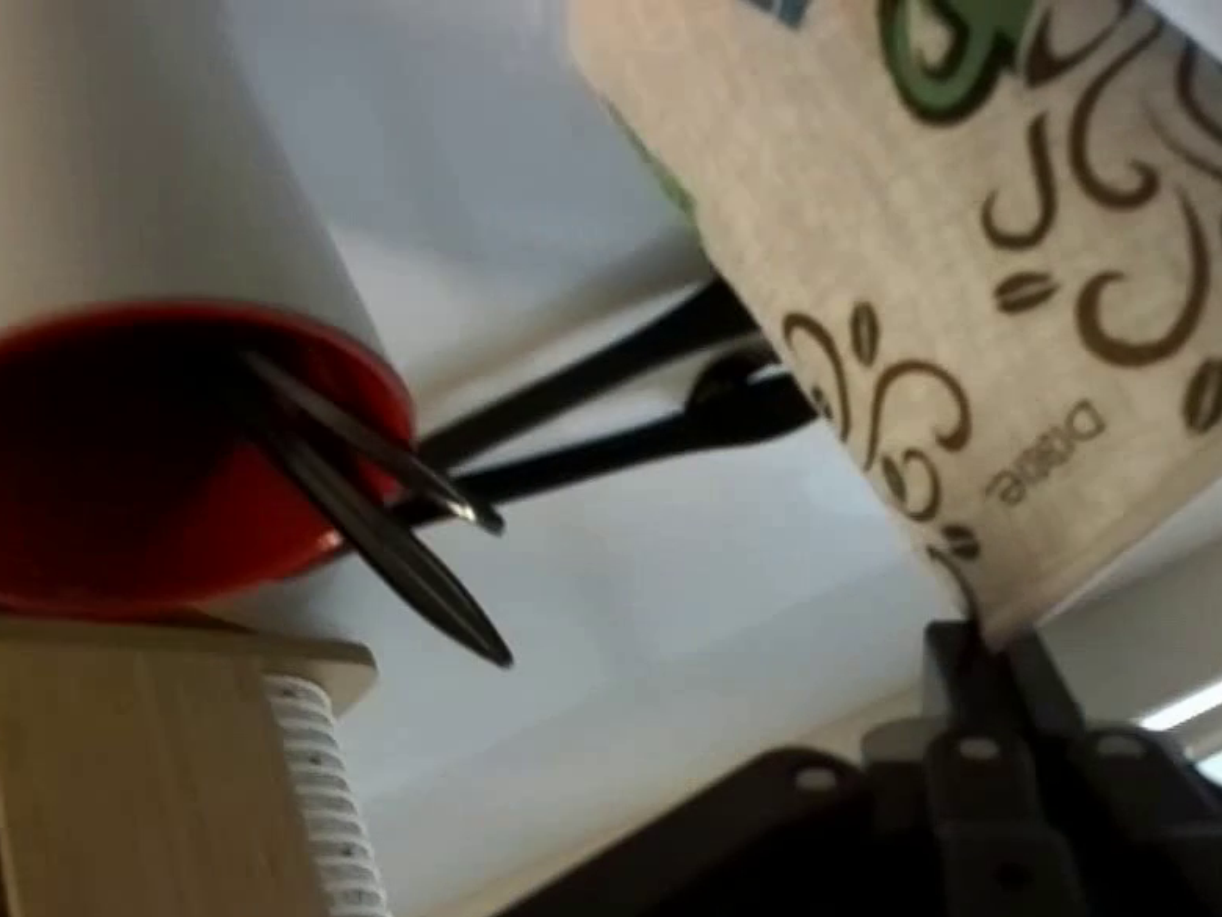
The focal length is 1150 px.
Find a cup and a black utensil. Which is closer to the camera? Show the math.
Cup: pixel (102, 248), depth ≈ 17.5 cm
Black utensil: pixel (303, 452), depth ≈ 23.4 cm
Depths: 17.5 < 23.4
Closer to the camera: cup
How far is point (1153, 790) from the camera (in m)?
0.12
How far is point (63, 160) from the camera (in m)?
0.18
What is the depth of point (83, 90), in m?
0.20
